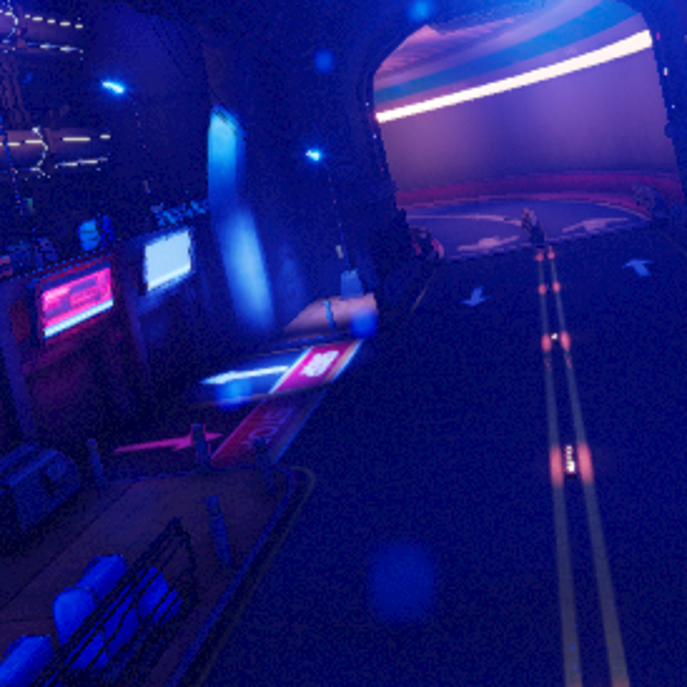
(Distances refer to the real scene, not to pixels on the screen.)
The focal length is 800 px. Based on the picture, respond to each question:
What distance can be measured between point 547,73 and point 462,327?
33.3 meters

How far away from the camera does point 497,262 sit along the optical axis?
1343 inches

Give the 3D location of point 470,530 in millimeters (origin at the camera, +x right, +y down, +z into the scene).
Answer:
(1937, 2677, 13127)

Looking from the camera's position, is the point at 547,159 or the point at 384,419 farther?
the point at 547,159

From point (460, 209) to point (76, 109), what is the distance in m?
32.0

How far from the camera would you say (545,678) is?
9.71 metres

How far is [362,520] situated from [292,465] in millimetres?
3384

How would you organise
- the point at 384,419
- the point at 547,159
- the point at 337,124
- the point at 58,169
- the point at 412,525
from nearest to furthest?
the point at 412,525, the point at 384,419, the point at 58,169, the point at 337,124, the point at 547,159

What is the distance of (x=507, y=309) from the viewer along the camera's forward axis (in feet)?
84.6

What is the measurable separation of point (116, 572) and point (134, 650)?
0.97 meters

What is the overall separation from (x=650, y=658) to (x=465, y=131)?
2217 inches

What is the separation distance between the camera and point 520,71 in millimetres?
53031

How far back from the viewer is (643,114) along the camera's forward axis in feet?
133

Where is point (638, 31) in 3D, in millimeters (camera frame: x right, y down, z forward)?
(14346, -15150, 36629)

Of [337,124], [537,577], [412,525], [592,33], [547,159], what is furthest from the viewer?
[547,159]

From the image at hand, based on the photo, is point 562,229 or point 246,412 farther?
point 562,229

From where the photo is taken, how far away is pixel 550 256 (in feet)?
107

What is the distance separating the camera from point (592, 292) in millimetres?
25499

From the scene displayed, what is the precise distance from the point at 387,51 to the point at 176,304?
53.7ft

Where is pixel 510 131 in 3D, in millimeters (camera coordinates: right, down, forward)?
(12343, -15774, 57193)

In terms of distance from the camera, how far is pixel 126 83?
31.9m

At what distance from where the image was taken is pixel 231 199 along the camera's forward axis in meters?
27.2

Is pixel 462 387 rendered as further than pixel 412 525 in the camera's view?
Yes
